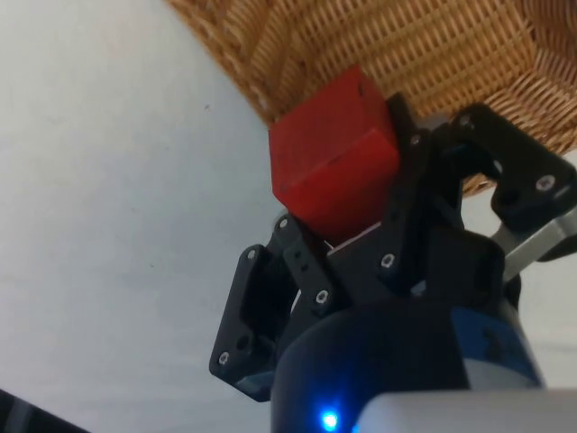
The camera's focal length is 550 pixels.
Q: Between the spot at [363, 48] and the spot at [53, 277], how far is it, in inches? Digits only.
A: 13.9
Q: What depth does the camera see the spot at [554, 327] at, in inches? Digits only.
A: 23.7
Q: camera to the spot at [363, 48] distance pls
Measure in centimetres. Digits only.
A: 35.2
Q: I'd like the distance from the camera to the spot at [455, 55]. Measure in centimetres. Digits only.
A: 35.7
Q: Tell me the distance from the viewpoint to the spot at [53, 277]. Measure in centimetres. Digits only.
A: 51.7
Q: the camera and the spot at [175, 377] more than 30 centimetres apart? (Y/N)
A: Y
